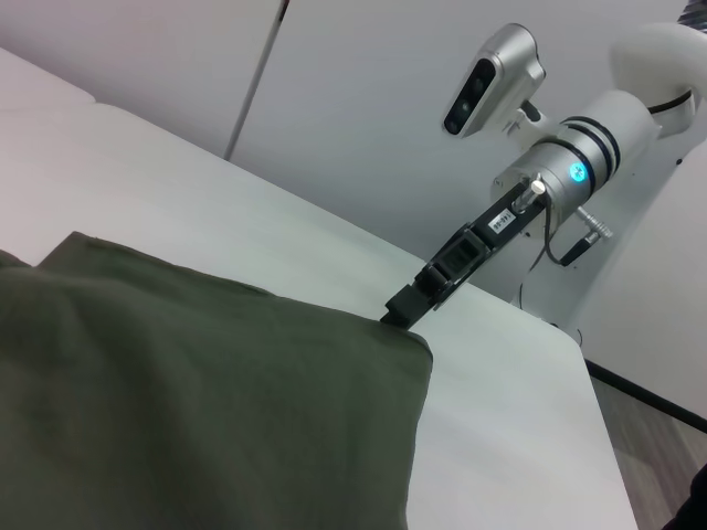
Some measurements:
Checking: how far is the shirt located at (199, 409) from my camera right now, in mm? around 331 millimetres
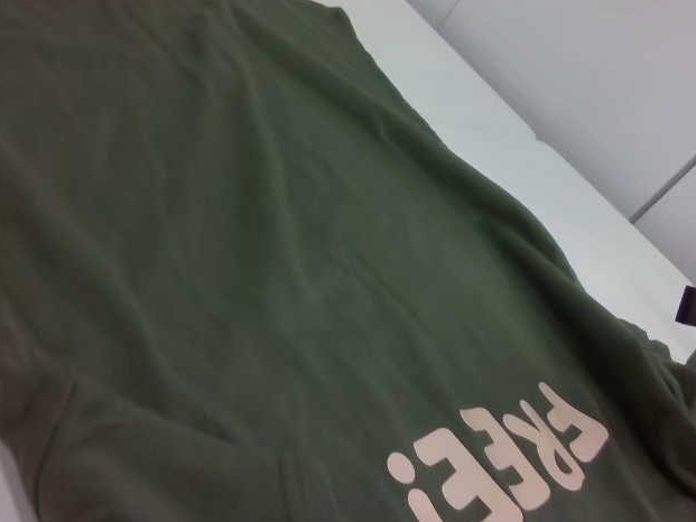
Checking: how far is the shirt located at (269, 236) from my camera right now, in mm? around 351 millimetres
